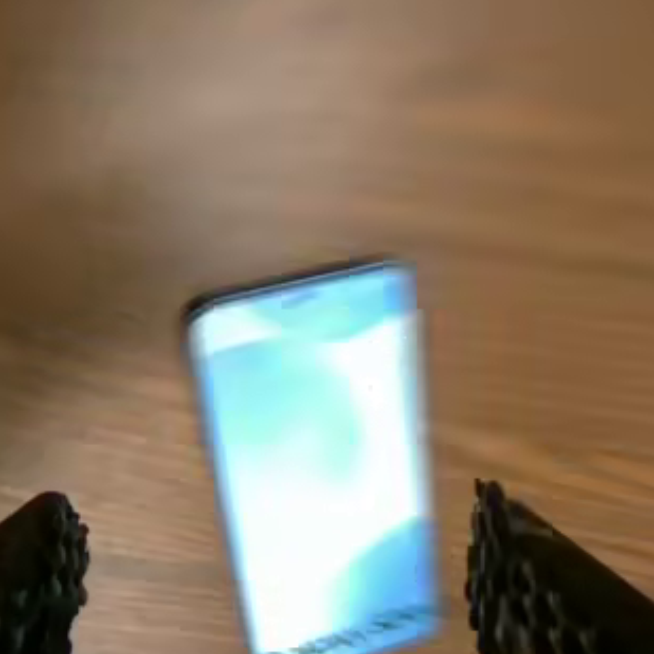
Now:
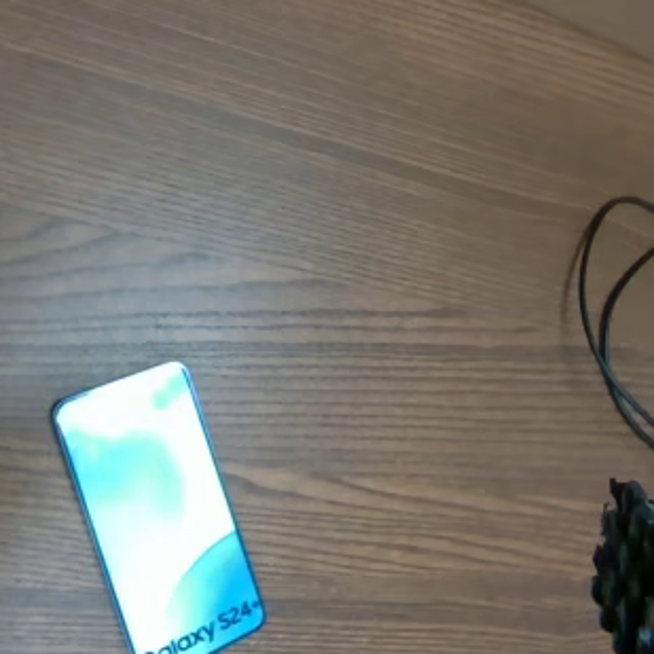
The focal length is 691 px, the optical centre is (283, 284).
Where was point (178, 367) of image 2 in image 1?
[391, 278]
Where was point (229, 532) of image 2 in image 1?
[410, 517]
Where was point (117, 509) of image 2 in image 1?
[264, 463]
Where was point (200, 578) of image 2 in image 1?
[357, 570]
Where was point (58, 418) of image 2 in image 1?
[201, 328]
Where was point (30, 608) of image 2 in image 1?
[122, 578]
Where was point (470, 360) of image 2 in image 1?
out of view
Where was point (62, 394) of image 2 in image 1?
[203, 287]
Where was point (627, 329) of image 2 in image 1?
out of view
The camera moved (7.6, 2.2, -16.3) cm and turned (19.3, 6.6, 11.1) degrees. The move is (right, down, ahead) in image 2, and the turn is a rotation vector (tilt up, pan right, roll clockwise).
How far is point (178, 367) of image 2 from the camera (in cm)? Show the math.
Same point in image 1: (391, 278)
Lens distortion: small
With the camera's turn undone = (391, 278) rotated by (-19.3, -6.6, -11.1) degrees = (334, 502)
Disparity in x = 334 - 178 = 156 px
Pixels from centre = 334 - 283 = 51 px
Depth = (focal length * move right - pixels from centre * move ahead) / disparity = (691 * 7.6 - 51 * (-16.3)) / 156 = (5251.6 - (-831.3)) / 156 = 6082.9 / 156 = 39.0 cm
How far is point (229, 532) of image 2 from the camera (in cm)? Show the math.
Same point in image 1: (410, 517)
Lens distortion: small
With the camera's turn undone = (410, 517) rotated by (-19.3, -6.6, -11.1) degrees = (419, 784)
Disparity in y = 784 - 532 = 252 px
Pixels from centre = 784 - 284 = 500 px
Depth = (focal length * move down - pixels from centre * move ahead) / disparity = (691 * 2.2 - 500 * (-16.3)) / 252 = (1520.2 - (-8150)) / 252 = 9670.2 / 252 = 38.4 cm
